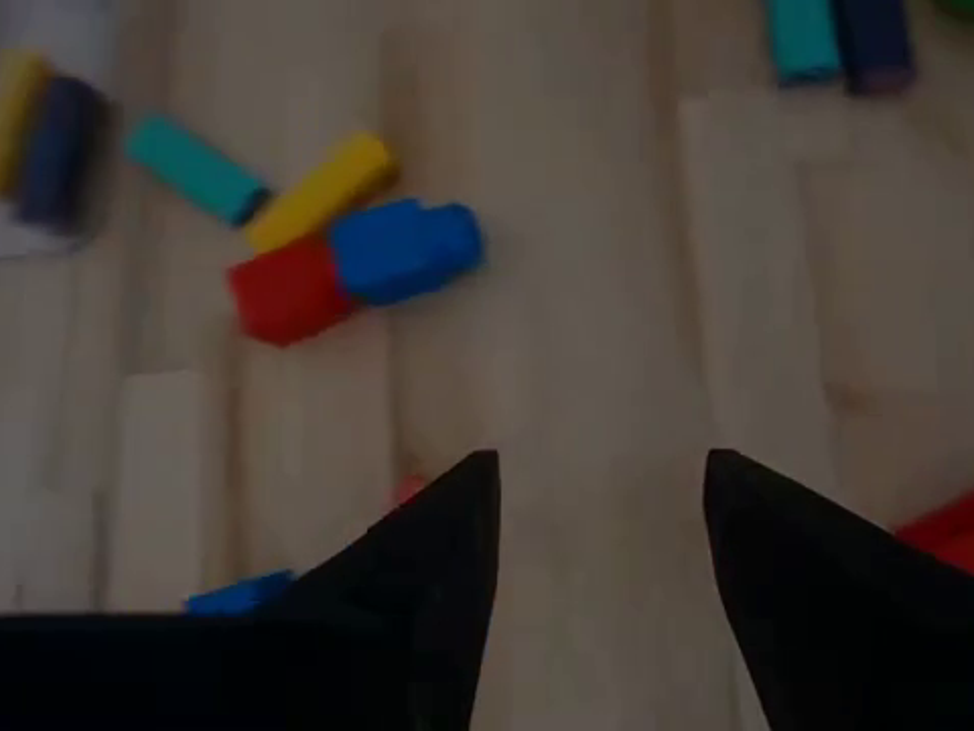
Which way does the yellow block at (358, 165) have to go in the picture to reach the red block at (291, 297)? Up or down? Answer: down
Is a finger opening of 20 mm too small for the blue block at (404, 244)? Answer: yes
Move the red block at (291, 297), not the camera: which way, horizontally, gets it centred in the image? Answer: right
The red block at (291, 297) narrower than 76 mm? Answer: yes
